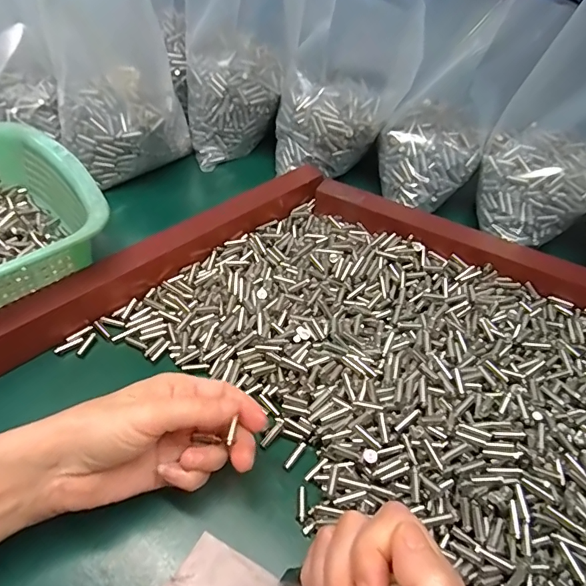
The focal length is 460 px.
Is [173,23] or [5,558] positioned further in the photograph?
[173,23]

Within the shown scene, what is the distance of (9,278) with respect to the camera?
0.328m

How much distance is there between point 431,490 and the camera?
0.950 ft

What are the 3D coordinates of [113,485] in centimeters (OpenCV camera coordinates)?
(-10.0, 10.7, 25.9)

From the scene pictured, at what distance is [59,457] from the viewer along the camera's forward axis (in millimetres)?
240

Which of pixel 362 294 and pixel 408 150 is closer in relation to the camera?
pixel 362 294

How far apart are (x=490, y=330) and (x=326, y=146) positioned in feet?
0.840

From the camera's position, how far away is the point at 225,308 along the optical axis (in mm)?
386

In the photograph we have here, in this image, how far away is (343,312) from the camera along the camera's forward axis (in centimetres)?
39.3

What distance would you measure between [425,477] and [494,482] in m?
0.041

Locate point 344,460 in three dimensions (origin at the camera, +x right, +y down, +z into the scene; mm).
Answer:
(34, 111, 305)

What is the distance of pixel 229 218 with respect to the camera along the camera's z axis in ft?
1.398

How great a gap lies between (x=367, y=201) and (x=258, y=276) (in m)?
0.138

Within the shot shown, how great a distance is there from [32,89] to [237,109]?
21.8 cm

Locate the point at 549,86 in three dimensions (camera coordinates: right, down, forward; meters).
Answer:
(0.227, -0.183, 0.396)

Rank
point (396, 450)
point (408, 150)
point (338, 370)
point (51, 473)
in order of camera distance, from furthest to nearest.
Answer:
point (408, 150)
point (338, 370)
point (396, 450)
point (51, 473)

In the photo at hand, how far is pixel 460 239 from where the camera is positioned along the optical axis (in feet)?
1.415

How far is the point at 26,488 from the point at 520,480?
0.281 metres

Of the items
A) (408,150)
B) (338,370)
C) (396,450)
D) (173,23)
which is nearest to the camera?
(396,450)

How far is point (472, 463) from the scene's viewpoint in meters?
0.294

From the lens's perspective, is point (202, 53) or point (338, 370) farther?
point (202, 53)

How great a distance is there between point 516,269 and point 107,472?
1.197ft

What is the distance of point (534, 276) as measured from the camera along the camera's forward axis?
406 mm
